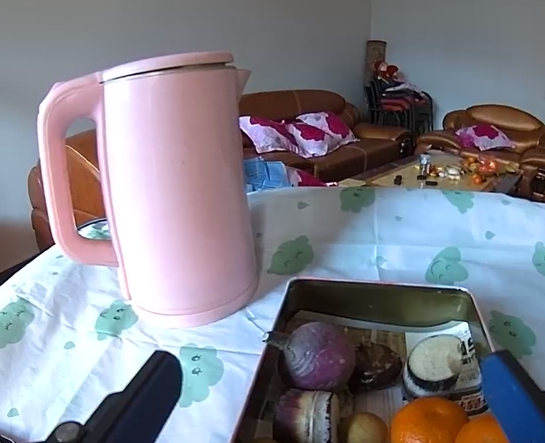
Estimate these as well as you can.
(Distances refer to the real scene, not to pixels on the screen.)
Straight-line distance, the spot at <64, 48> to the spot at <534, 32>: 444.9 centimetres.
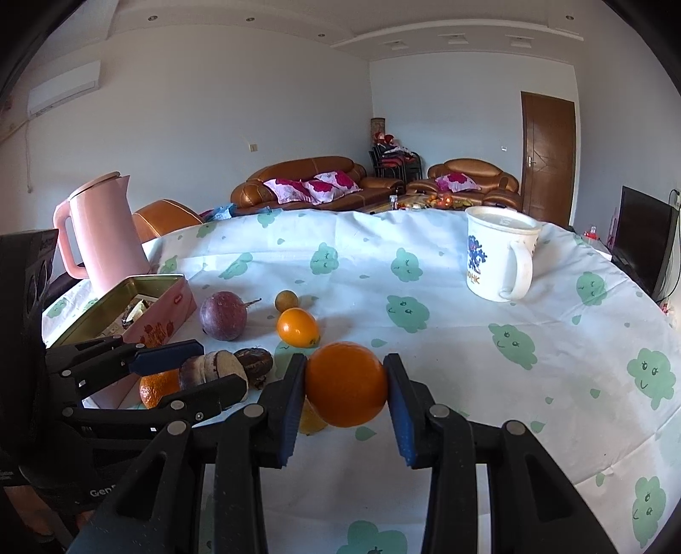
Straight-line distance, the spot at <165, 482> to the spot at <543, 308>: 35.0 centimetres.
